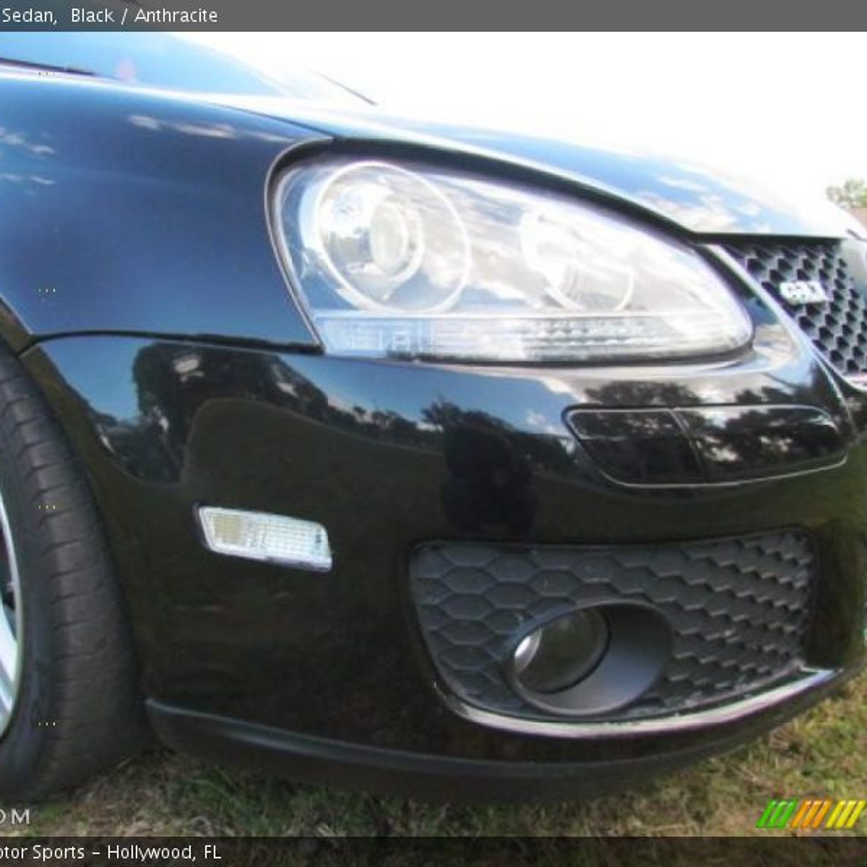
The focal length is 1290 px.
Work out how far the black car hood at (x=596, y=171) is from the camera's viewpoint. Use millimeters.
1435mm
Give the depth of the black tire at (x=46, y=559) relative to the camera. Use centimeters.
139.2cm
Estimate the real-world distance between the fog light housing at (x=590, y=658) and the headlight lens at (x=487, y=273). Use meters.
0.411m
